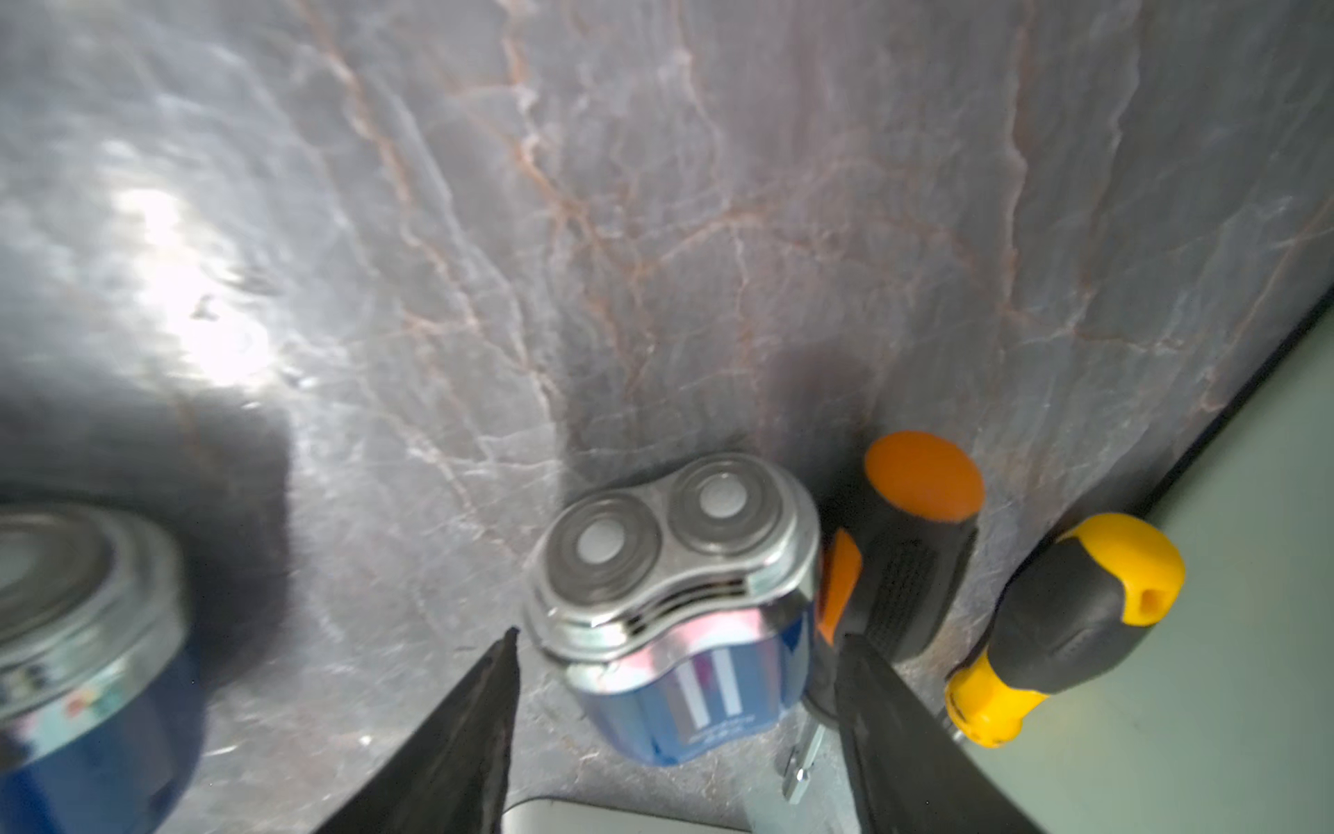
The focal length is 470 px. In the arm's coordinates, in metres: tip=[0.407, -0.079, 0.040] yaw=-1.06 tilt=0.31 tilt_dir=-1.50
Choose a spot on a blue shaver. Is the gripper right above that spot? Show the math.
Blue shaver: pixel (693, 686)
Where the gripper would land: (673, 668)
Offset right in the image ≈ 0.002 m
Offset up in the image ≈ 0.008 m, ignoring height (the point only appears below the landing spot because of the viewpoint)
Image right, in the arm's axes = (cos(yaw), sin(yaw)) = (cos(-1.06), sin(-1.06)) = (0.489, -0.872)
Image up, in the arm's axes = (-sin(yaw), cos(yaw)) = (0.872, 0.489)
Move = offset right × image right + offset up × image up = 0.002 × (0.489, -0.872) + 0.008 × (0.872, 0.489) = (0.008, 0.002) m
New position = tip + move = (0.407, -0.079) + (0.008, 0.002) = (0.415, -0.077) m
Distance to move = √(0.008² + 0.002²) = 0.008 m
Lined up (within 0.02 m)? 0.008 < 0.02, so yes
